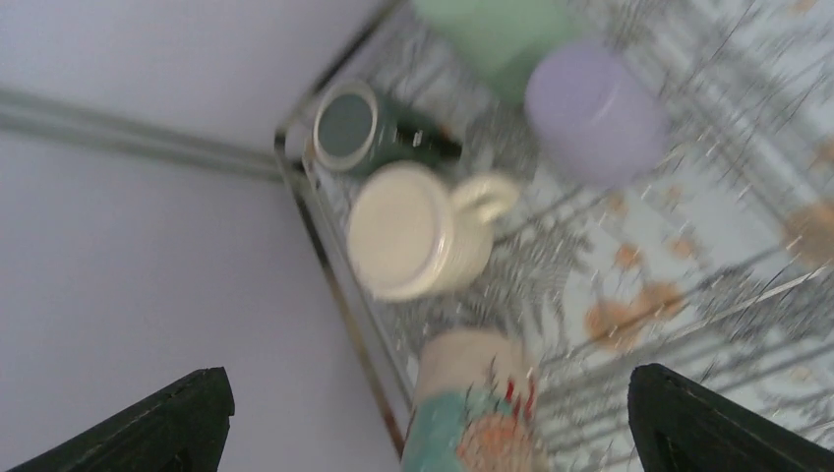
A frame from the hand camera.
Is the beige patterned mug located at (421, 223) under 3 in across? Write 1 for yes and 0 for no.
0
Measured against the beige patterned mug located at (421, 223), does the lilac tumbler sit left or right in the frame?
right
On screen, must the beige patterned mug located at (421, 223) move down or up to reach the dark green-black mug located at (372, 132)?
up
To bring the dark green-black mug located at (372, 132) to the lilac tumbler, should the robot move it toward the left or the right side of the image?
right
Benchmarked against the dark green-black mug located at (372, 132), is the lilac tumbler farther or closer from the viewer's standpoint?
closer
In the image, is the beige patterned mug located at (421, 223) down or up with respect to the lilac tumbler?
down
